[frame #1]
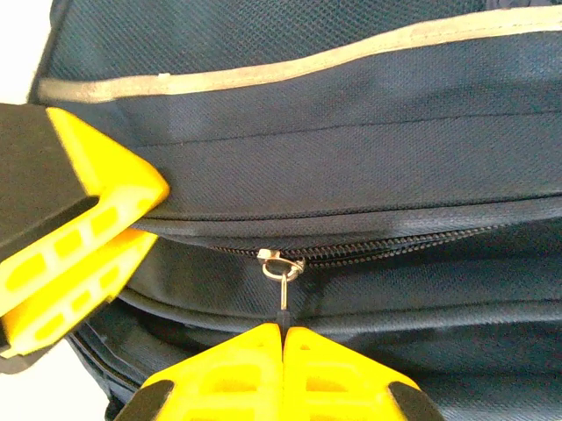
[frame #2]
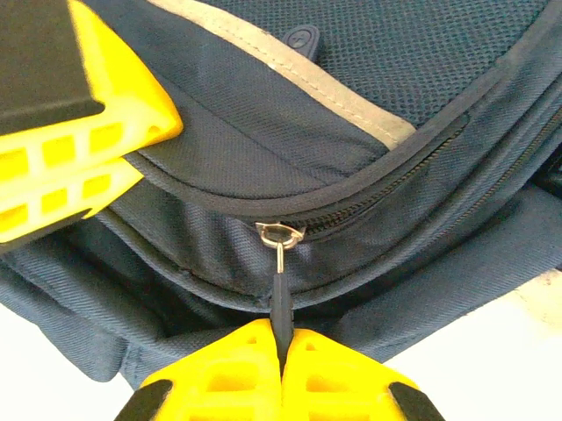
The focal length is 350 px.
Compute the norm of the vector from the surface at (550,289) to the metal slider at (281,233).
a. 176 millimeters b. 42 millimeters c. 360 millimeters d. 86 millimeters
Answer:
a.
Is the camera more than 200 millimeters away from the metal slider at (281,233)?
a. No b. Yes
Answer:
a.
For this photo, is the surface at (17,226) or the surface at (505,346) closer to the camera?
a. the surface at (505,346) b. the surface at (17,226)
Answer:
b.
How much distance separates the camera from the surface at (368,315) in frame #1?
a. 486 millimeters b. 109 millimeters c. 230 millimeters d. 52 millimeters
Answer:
b.
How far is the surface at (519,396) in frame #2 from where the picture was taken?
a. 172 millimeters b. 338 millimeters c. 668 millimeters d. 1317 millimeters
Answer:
a.
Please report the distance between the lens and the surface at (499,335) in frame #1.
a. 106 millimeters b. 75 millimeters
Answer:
a.
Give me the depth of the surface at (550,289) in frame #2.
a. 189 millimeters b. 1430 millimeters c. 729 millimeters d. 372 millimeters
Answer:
a.
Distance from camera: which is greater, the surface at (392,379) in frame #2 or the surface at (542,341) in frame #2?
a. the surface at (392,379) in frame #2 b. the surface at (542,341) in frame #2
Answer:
b.
